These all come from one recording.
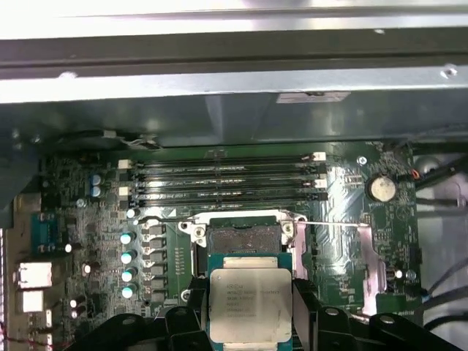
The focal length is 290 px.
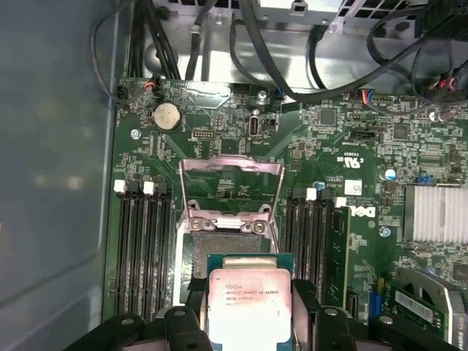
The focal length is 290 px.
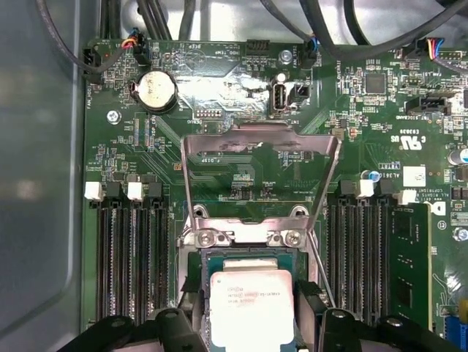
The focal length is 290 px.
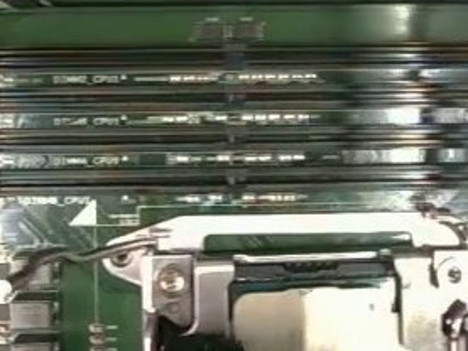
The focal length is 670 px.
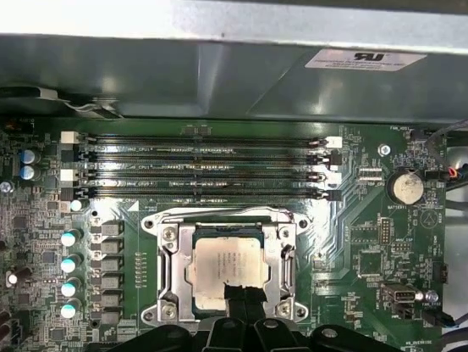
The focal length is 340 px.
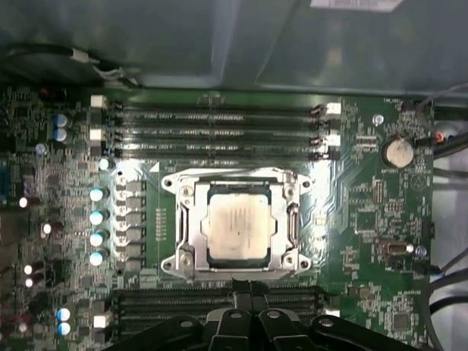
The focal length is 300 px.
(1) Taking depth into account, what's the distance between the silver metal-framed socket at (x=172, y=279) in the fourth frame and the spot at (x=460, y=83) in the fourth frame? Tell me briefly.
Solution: Looks like 8.8cm.
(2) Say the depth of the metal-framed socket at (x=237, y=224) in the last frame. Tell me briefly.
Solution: Estimated at 20.0cm.
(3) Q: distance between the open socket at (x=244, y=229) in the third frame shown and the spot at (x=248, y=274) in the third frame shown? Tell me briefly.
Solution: ~2.3cm
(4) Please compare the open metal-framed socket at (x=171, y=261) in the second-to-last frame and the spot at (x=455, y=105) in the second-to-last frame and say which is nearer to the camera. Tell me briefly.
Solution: The spot at (x=455, y=105) in the second-to-last frame sits closer.
